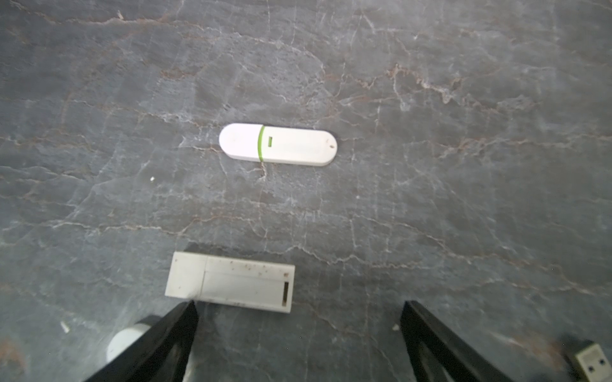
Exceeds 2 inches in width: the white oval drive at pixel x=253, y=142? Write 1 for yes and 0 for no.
0
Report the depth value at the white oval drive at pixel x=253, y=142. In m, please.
0.109 metres
